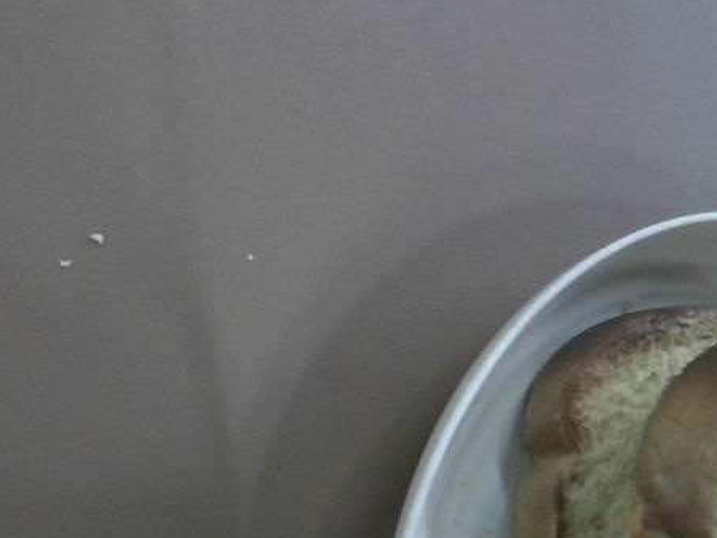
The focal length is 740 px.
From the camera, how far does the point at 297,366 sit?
0.18 metres

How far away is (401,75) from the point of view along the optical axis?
19.5 cm

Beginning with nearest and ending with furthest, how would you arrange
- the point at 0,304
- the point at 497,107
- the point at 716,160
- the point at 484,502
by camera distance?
the point at 0,304
the point at 484,502
the point at 497,107
the point at 716,160

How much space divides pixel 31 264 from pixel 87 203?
0.059ft

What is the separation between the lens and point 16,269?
15.9cm

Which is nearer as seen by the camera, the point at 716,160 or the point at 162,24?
the point at 162,24

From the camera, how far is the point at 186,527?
0.17 meters

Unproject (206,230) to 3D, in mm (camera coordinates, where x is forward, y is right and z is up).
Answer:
(174, -36, 9)

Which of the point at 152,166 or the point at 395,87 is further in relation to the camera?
the point at 395,87

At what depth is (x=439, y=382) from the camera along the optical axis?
190 mm

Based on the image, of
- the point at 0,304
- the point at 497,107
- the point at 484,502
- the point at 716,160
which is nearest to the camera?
the point at 0,304

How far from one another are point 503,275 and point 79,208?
0.11m

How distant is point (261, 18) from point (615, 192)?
0.11 metres

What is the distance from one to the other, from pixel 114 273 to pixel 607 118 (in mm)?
143

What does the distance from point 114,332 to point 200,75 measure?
2.53 inches

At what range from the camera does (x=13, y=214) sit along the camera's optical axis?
0.526 ft

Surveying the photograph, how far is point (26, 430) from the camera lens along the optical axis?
0.16 metres

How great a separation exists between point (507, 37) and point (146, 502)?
152 millimetres

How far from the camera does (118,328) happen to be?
6.51 inches

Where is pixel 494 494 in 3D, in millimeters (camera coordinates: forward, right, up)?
(179, 32, -54)

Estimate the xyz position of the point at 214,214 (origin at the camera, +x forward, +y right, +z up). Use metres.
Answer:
(0.175, -0.034, 0.013)

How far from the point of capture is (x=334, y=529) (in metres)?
0.18

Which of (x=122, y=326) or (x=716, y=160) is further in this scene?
(x=716, y=160)
